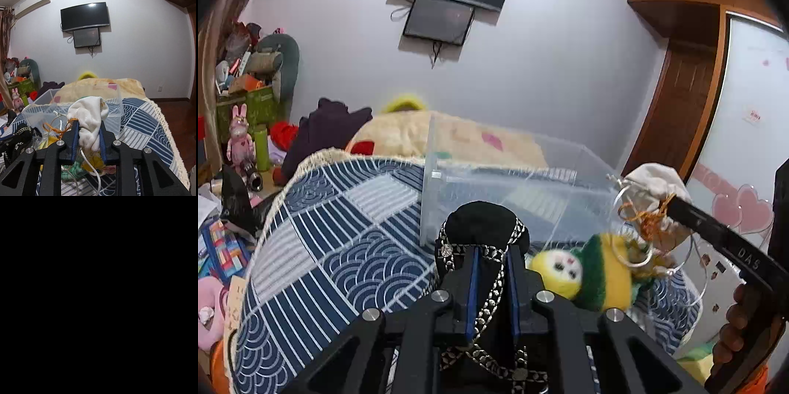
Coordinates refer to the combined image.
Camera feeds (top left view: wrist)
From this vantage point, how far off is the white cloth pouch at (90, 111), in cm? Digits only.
12.0
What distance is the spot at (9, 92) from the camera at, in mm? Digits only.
1281
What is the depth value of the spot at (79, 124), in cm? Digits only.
11.4
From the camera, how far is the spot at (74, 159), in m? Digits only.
0.067
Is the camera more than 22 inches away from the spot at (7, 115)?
yep
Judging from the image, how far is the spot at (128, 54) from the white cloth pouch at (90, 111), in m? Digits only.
1.540
